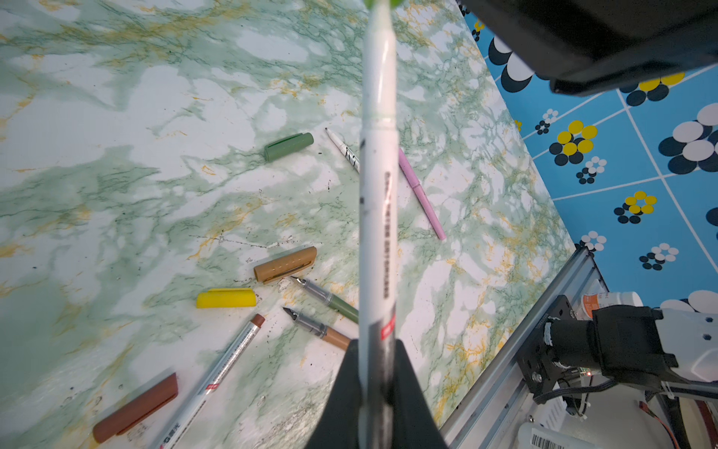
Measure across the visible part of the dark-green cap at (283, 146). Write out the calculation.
Real size: about 5.6 cm
Endpoints: (264, 154), (312, 135)
Apparent size = sqrt((312 - 264)^2 + (154 - 135)^2) = 52 px
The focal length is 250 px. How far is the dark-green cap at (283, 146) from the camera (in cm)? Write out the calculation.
Depth = focal length * real size / apparent size = 250 * 5.6 / 52 = 26.9 cm
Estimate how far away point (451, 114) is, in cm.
48.1
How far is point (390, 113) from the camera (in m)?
0.068
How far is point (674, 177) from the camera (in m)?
0.490
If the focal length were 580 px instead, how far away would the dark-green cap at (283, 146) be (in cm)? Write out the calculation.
Depth = focal length * real size / apparent size = 580 * 5.6 / 52 = 62.5 cm
